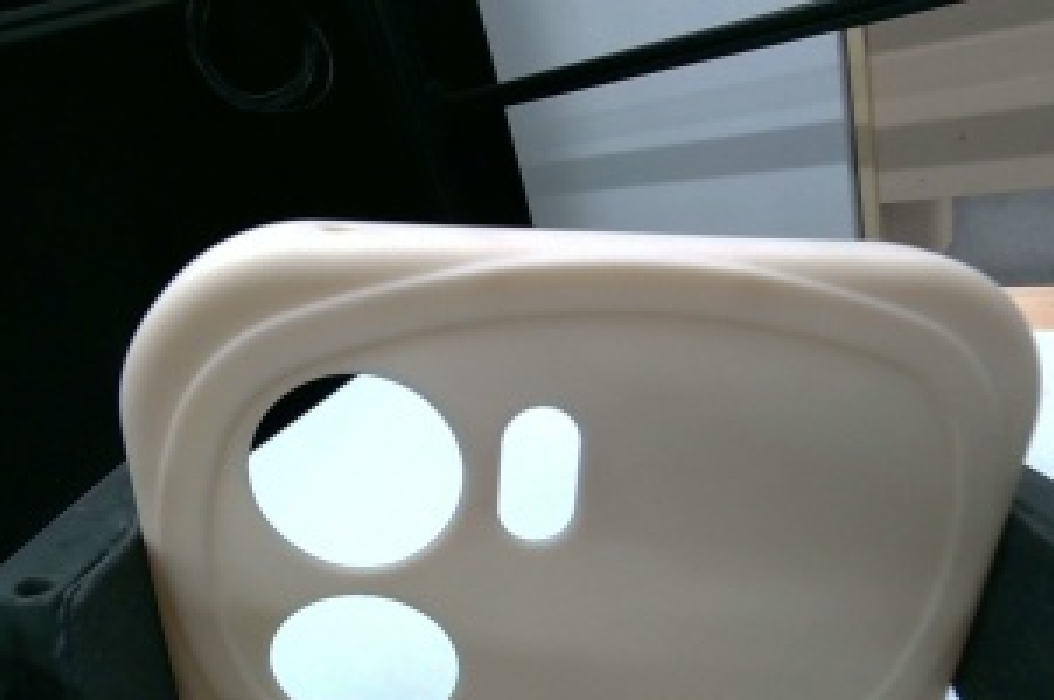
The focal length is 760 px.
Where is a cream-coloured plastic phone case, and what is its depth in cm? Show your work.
Location: (705, 638)
Opposite edges: (141, 528), (999, 528)
Size in the image = 999 - 141 = 858 px
Physical size ~ 8.2 cm
Depth = focal length * physical size / size in the image = 760 * 8.2 / 858 = 7.3 cm
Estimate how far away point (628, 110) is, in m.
1.56
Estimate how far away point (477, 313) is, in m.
0.07
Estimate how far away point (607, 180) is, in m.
1.68
